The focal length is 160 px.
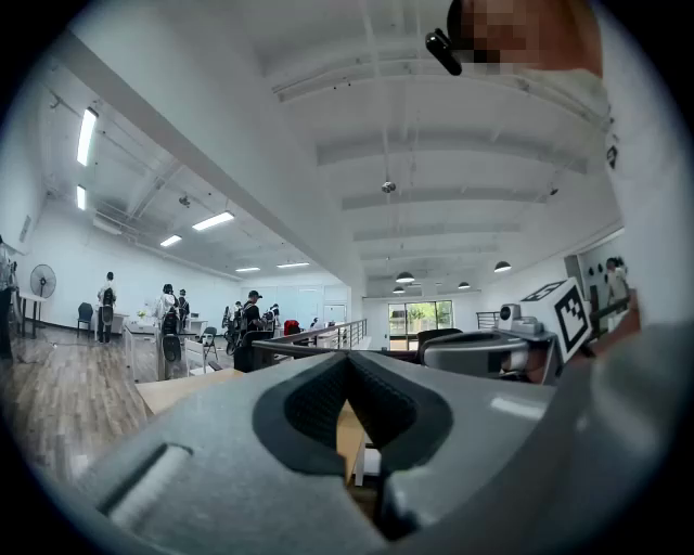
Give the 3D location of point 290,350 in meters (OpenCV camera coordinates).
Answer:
(-0.442, 0.592, 1.167)

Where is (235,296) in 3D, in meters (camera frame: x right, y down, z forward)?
(-4.744, 0.932, 6.182)

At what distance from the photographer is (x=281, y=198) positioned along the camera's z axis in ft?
5.076

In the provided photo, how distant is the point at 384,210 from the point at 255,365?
4051 millimetres

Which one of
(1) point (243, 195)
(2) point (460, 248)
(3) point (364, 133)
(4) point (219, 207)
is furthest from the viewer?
(2) point (460, 248)

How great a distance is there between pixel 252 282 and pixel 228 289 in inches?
41.47

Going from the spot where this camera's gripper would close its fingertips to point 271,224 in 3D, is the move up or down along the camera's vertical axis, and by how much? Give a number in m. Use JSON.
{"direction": "up", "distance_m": 0.586}

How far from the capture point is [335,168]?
2748 millimetres

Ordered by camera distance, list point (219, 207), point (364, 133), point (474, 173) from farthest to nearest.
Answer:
point (219, 207), point (474, 173), point (364, 133)

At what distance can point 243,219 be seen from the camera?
3878mm

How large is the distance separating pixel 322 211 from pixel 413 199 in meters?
2.166

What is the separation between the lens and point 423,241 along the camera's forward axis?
512.4 centimetres

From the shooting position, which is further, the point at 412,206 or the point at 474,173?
the point at 412,206

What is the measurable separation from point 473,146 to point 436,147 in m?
0.657

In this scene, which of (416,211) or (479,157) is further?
(416,211)

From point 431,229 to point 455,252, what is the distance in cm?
162.9

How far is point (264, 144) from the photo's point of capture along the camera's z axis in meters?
1.188

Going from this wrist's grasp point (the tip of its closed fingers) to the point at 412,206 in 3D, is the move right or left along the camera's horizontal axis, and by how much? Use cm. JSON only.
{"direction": "right", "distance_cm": 161.9}

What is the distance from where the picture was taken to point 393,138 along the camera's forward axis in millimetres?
2010

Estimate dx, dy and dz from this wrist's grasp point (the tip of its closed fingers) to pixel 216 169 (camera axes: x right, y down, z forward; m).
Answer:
(-0.901, -0.775, 0.715)

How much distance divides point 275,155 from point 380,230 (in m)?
3.879

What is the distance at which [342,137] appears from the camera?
6.701ft

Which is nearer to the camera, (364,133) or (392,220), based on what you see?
(364,133)

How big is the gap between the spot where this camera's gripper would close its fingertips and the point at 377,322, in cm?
643.4

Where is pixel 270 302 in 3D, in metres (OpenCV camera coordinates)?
(-3.050, 1.132, 6.137)

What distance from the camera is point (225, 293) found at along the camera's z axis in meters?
5.759

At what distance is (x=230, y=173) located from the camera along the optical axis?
91.2cm
